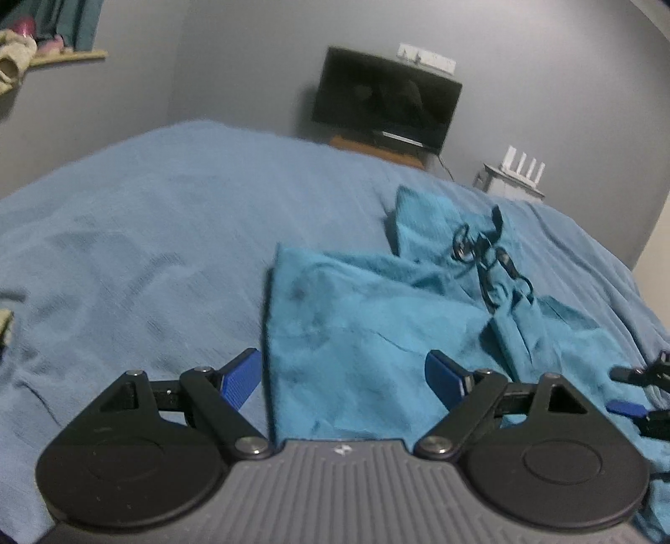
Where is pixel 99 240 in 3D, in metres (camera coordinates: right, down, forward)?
(-0.325, -0.051, 0.324)

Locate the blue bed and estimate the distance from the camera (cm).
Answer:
(145, 233), 36.8 cm

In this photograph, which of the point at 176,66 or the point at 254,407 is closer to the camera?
the point at 254,407

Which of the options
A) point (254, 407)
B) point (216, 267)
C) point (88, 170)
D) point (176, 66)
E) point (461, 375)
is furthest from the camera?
point (176, 66)

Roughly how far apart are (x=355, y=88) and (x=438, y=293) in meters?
1.514

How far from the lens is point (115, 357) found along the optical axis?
0.218 m

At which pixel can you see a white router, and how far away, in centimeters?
(518, 172), 162.3 centimeters

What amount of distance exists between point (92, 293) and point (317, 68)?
184.0 cm

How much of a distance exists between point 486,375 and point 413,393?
206 millimetres

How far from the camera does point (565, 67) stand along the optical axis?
122.2 centimetres

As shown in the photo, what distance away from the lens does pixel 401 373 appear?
302 mm

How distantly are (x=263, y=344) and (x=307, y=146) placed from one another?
76.7 centimetres

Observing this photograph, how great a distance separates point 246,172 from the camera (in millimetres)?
623

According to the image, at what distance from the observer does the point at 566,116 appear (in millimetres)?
1384

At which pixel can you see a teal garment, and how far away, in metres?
(377, 318), 0.343 metres

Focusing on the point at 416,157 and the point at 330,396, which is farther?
the point at 416,157

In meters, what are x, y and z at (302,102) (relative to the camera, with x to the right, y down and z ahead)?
(-0.230, -1.091, 1.687)

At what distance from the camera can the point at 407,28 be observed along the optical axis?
1355 millimetres

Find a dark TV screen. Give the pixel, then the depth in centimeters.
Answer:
[387,101], 150.4 centimeters

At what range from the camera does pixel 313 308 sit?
0.309 meters

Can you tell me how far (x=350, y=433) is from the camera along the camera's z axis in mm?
222
